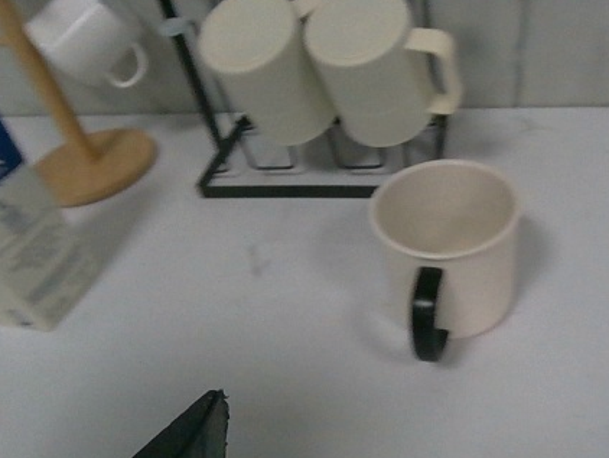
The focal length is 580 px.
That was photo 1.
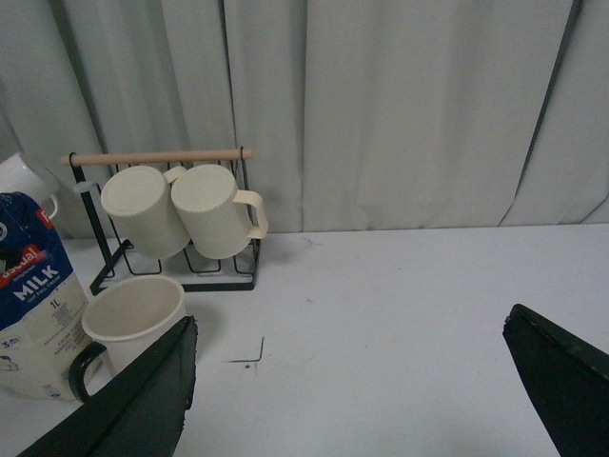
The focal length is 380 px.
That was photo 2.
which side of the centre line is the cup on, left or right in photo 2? Left
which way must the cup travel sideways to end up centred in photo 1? Left
